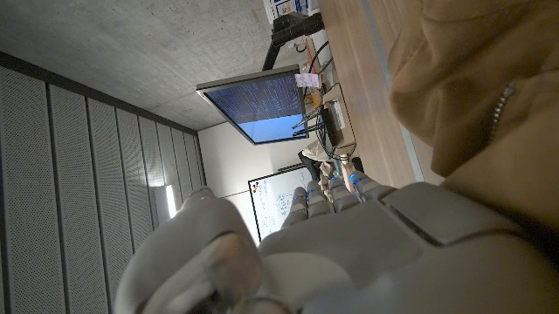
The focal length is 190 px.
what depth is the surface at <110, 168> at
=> Approx. 1.40 m.
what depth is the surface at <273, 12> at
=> Approx. 0.91 m.
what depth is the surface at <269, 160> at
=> Approx. 2.39 m.
